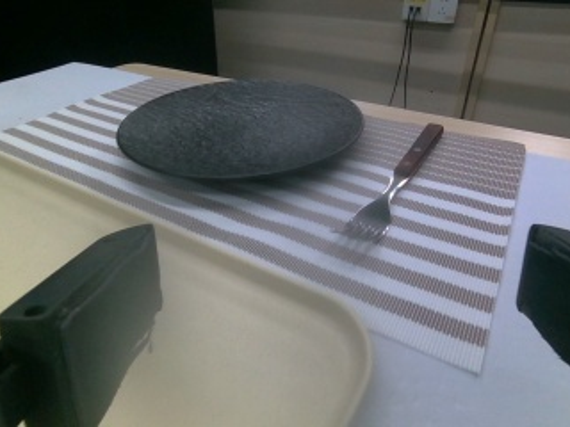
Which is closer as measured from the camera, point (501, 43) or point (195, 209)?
point (195, 209)

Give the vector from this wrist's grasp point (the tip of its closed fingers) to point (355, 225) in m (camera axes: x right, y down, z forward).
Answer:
(0.031, -0.001, 0.133)

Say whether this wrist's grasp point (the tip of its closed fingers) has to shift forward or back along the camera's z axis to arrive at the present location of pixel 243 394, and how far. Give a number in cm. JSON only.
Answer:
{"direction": "forward", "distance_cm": 4.4}

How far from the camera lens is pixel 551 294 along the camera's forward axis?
0.072 meters

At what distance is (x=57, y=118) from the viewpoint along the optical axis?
40.9 cm

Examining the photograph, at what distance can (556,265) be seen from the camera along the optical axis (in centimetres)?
6.9

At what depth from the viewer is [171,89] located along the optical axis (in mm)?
472

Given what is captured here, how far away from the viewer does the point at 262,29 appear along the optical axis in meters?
1.468

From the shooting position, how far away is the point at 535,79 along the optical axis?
117.9 centimetres

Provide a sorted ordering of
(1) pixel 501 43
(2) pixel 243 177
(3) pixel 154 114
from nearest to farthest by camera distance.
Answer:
(2) pixel 243 177 < (3) pixel 154 114 < (1) pixel 501 43

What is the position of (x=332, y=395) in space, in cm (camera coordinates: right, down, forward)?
(1.9, 7.2, 15.1)

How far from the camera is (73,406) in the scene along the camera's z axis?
63mm

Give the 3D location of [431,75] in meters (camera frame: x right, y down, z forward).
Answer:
(0.506, -0.475, 1.303)

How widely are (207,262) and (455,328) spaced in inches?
5.18

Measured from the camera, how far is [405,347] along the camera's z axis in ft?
0.560

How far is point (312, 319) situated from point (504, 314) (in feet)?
0.309

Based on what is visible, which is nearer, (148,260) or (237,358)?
(148,260)

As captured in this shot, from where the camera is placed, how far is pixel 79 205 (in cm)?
26.9

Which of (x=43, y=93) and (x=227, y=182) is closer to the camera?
(x=227, y=182)

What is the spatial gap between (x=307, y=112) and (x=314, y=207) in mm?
139

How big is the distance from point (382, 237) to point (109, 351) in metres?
0.187

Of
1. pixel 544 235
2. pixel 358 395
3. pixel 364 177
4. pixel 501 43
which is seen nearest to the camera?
pixel 544 235

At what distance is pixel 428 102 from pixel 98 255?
1444mm

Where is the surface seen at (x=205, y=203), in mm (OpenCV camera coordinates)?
(-54, -7, 270)

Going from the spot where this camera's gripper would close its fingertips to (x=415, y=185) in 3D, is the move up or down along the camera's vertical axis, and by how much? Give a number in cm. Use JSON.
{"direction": "up", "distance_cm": 2.9}

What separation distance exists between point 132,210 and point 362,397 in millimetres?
179

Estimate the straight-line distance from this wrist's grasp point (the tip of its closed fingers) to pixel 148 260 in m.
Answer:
0.051
